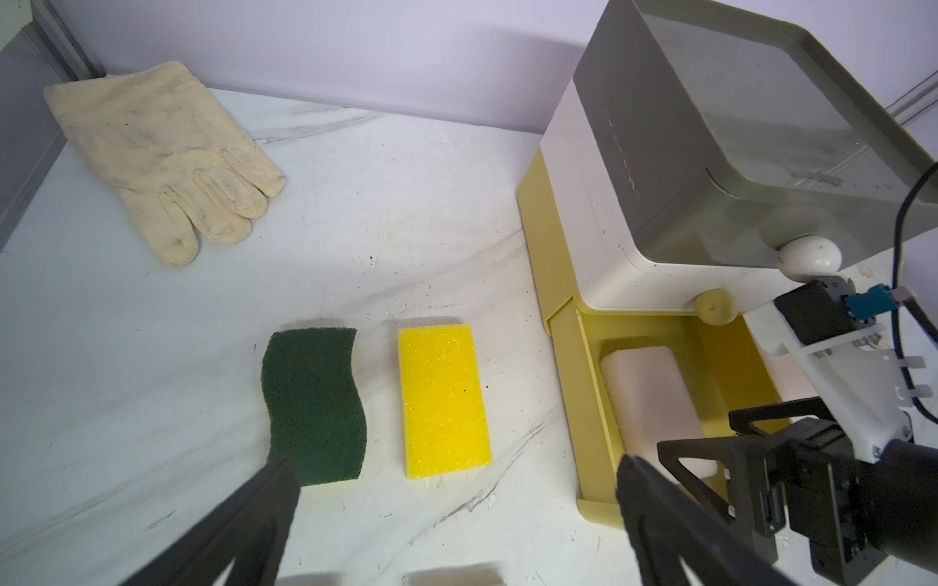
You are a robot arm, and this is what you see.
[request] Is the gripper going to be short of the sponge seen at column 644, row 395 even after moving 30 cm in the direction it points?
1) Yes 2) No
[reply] 2
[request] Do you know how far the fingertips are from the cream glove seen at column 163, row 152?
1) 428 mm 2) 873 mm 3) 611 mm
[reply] 1
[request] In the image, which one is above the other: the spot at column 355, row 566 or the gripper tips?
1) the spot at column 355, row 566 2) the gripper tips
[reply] 2
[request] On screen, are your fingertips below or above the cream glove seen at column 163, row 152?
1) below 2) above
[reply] 1
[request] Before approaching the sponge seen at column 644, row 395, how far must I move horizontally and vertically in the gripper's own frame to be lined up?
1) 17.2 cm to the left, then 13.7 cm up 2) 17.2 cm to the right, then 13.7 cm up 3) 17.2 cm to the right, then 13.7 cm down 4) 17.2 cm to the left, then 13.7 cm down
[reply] 3
